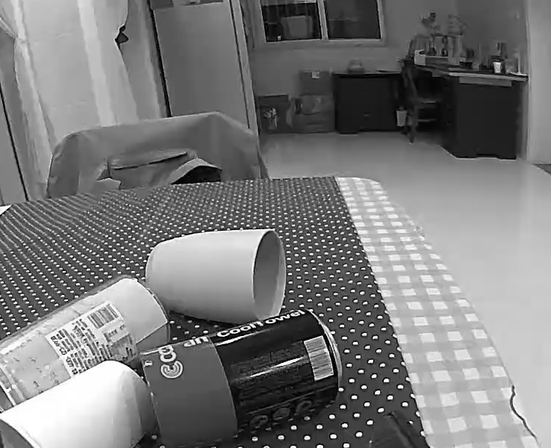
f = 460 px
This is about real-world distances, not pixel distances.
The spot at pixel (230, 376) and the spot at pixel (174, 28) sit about 390 cm from each other.
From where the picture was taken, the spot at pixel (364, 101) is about 469 cm away.
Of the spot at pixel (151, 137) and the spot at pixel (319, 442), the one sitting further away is the spot at pixel (151, 137).
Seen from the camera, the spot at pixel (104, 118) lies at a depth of 234 cm.
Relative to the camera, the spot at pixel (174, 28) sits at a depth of 362 cm.
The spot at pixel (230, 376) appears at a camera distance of 24 cm.
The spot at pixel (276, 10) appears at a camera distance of 481 cm.
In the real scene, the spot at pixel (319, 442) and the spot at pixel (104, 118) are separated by 239 cm, point to point.
